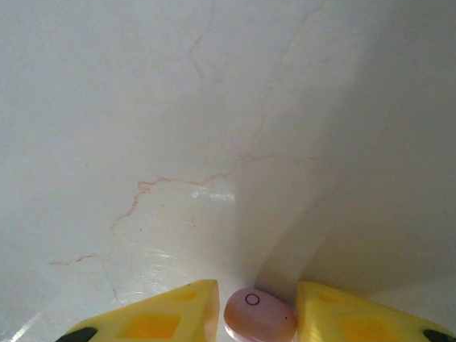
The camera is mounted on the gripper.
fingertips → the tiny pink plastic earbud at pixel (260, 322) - 0.8 centimetres
